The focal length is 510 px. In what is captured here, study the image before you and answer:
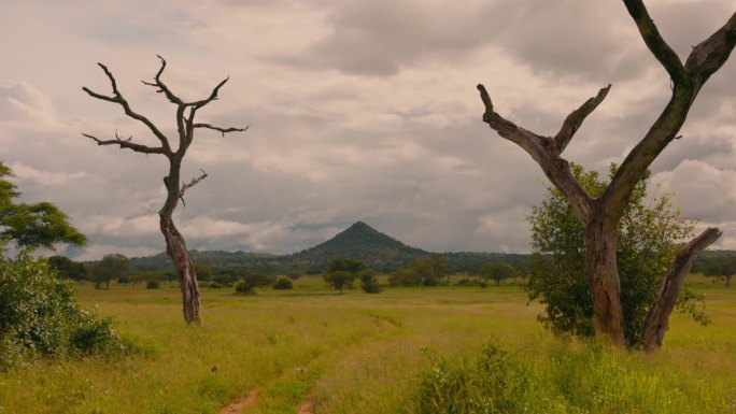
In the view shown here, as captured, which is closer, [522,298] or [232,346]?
[232,346]

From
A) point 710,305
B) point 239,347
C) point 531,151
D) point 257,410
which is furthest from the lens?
point 710,305

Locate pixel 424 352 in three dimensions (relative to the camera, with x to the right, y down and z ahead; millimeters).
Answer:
(1157, 2975, 10359)

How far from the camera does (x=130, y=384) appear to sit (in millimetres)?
12461

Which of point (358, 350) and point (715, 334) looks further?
point (715, 334)

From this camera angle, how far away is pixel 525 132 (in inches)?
557

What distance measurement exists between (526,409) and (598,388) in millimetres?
2191

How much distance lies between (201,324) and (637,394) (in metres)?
20.2

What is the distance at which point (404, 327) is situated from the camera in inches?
1254

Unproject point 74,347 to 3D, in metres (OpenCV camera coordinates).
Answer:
(-8.94, 4.30, 15.43)

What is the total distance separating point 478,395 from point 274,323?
21.3 m

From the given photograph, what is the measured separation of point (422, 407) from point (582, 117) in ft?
31.3

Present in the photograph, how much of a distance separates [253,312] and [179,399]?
28.5 m

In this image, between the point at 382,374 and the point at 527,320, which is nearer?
the point at 382,374

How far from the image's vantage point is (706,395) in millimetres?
9117

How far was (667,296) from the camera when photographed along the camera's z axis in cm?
1362

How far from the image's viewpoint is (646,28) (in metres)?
10.9

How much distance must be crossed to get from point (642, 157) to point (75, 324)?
1715cm

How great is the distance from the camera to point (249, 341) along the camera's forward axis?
1956 cm

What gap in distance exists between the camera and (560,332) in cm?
1672

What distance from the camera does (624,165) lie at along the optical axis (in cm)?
1203

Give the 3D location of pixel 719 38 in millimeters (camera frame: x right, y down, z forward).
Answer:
(7645, -3676, 11008)

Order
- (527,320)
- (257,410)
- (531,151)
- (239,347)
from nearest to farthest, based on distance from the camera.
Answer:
1. (257,410)
2. (531,151)
3. (239,347)
4. (527,320)
